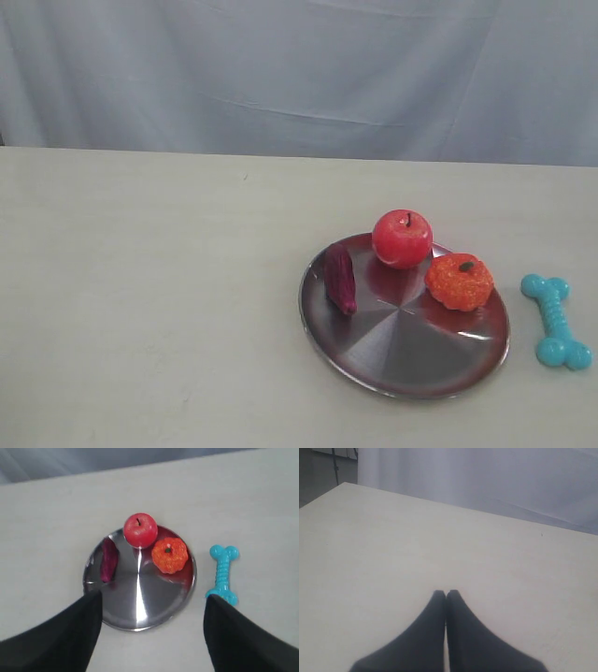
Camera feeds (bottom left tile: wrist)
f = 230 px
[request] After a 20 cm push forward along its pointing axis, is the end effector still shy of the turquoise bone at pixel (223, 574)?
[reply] yes
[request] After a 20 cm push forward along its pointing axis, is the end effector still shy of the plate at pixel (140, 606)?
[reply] yes
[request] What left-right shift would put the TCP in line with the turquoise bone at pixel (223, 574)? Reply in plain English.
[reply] For the fingers to line up with the turquoise bone at pixel (223, 574), the hand should shift 0.156 m to the right.
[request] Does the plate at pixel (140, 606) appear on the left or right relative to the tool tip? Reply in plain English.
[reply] From the hand's current position, the plate at pixel (140, 606) is to the left.
